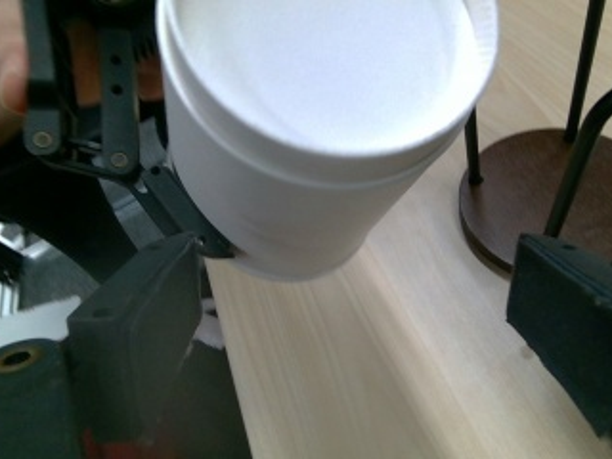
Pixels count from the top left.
(1) Camera-to-held cup near x=324, y=123 range? Reply in plain English.
Solution: The camera is 7.4 centimetres from the held cup near x=324, y=123.
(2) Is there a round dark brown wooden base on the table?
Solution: Yes, a round dark brown base stands on the table at the right.
(3) I'd like the distance from the camera to point x=492, y=360. Reply in plain English.
Solution: It's 20.9 centimetres away.
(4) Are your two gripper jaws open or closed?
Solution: Your gripper jaws are open, with a wide gap between them.
(5) Estimate the distance from the camera to point x=278, y=60. Reply in plain English.
Solution: Roughly 7.6 centimetres.
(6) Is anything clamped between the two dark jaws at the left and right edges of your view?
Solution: No, nothing is clamped between those two jaws.
